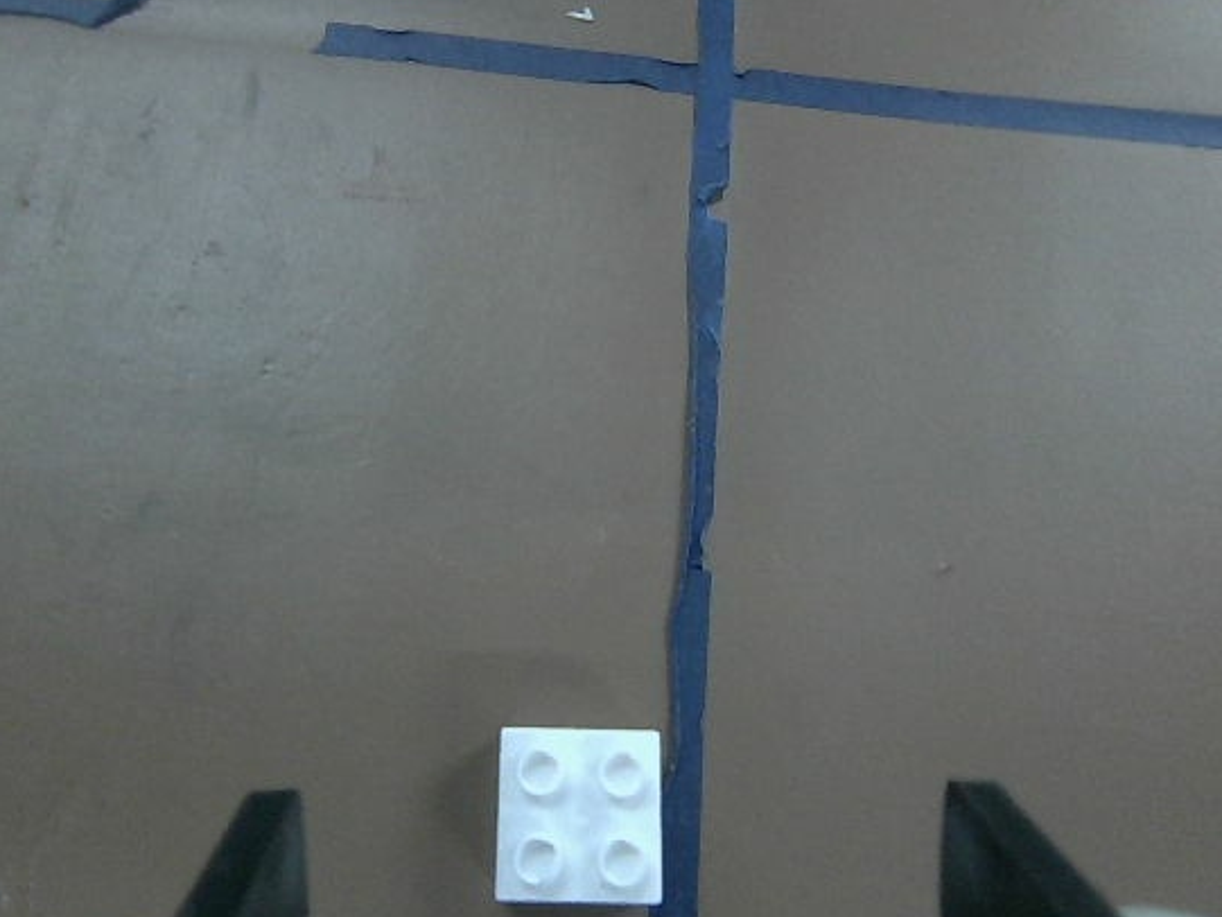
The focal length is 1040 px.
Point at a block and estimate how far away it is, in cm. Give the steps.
Location: (577, 830)
Edges: (501, 814), (659, 817)
Size in pixels = sqrt((659 - 501)**2 + (817 - 814)**2) = 158 px
Real size ~ 3.0 cm
Distance from the camera = focal length * real size / size in pixels = 1040 * 3.0 / 158 = 19.7 cm
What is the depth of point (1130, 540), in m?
0.244
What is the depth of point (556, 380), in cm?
25.0
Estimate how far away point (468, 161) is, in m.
0.267
